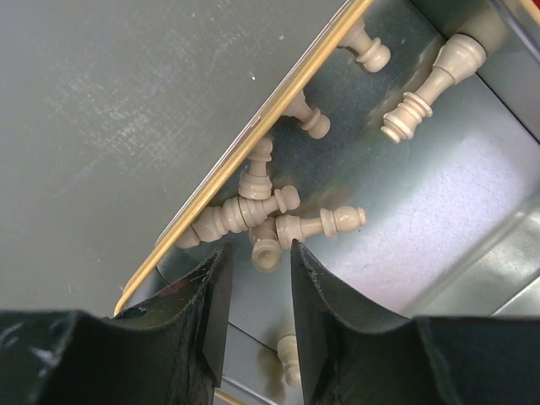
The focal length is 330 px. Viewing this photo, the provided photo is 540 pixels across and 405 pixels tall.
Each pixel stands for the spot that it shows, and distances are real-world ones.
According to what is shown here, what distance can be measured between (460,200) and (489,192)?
16 millimetres

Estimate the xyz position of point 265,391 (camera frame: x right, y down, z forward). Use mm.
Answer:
(-2, 93, 163)

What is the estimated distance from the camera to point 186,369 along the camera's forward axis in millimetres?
61

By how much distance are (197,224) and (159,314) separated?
0.278 ft

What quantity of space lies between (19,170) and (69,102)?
0.046 metres

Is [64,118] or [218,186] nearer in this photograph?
[218,186]

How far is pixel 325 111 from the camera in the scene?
156 millimetres

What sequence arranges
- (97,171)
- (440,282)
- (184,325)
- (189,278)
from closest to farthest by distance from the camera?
(184,325), (189,278), (97,171), (440,282)

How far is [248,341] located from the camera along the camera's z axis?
19.3 cm

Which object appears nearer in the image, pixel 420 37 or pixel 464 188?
pixel 420 37

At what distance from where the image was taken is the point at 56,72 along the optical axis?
0.150 meters

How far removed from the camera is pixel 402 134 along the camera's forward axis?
0.145m

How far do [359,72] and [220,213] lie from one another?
9.1cm

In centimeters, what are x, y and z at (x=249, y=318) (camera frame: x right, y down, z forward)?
(-1.2, 6.7, 19.4)

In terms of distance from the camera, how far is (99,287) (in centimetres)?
18.9

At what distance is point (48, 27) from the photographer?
14.4 cm

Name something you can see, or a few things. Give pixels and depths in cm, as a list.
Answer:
- pale cream turned wooden chessmen [245, 211]: 15.4 cm

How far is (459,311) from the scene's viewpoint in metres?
0.196
